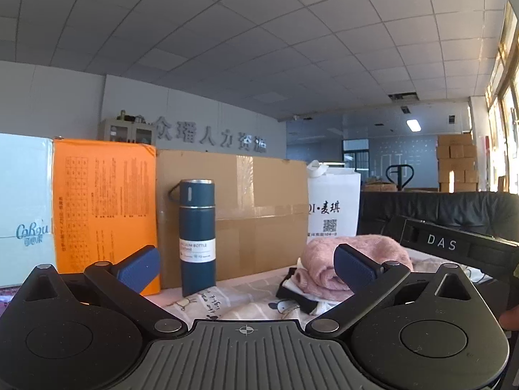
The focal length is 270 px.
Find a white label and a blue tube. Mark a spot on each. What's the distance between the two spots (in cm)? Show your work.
White label: at (191, 251), depth ≈ 43.6 cm
Blue tube: at (197, 193), depth ≈ 43.9 cm
Difference in the image plane ≈ 10.0 cm
Depth difference = 43.9 - 43.6 = 0.3 cm
Total distance = √(difference in the image plane² + depth difference²) = √(10.0² + 0.3²) = 10.0 cm
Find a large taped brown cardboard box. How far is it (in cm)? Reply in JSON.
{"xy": [261, 194], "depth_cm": 61.5}
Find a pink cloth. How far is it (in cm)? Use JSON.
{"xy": [319, 280], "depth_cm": 37.5}
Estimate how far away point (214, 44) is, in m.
2.89
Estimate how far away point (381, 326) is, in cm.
5.5
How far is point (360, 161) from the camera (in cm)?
597.3
